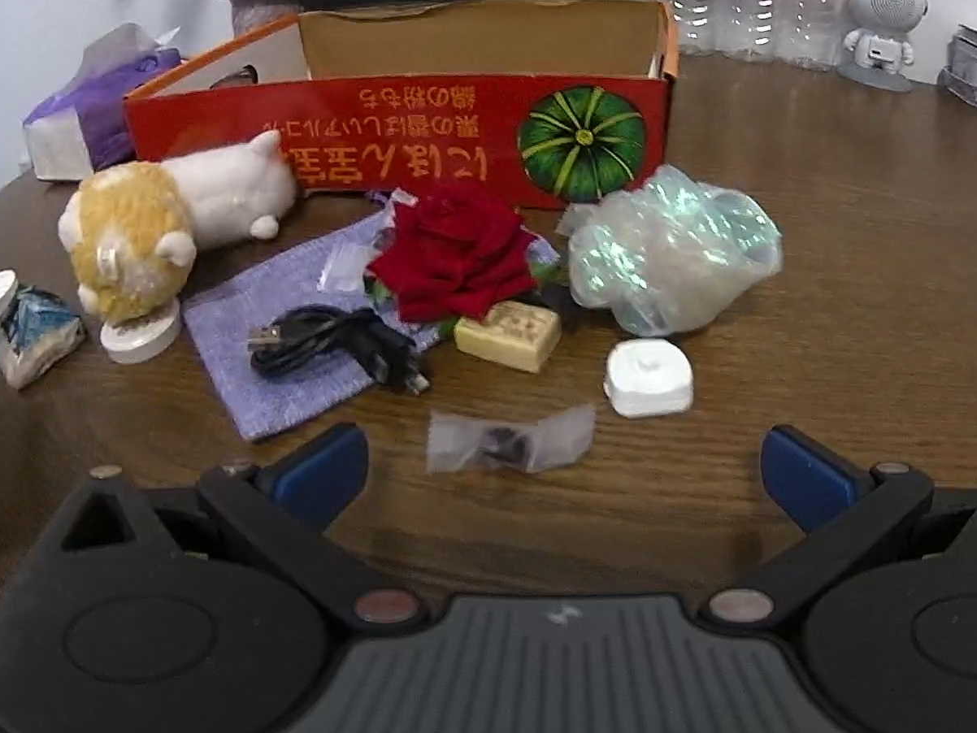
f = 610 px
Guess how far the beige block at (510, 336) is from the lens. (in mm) Depth: 201 millimetres.
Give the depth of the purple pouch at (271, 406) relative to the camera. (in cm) Close to 18.1 centimetres.
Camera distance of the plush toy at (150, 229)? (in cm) The plush toy at (150, 229) sits about 18.8 centimetres away.
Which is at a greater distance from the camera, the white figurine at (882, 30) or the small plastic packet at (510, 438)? the white figurine
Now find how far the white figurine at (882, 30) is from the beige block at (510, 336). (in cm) ~53.2 centimetres
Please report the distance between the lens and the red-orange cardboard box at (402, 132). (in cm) Close to 27.8 centimetres.
